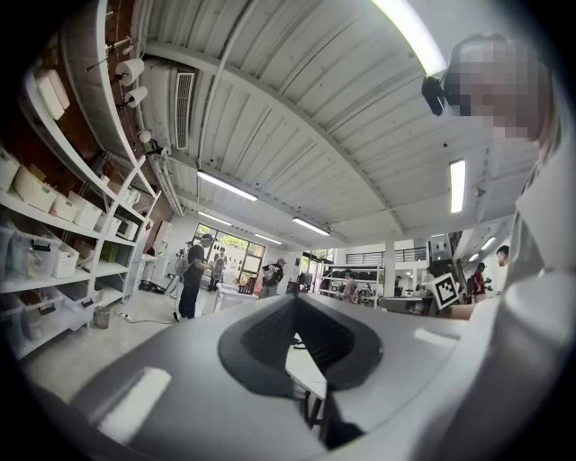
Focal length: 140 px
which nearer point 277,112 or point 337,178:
point 277,112
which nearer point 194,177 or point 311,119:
point 311,119
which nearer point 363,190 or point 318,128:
point 318,128
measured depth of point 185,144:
1.61m
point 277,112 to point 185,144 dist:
1.53m
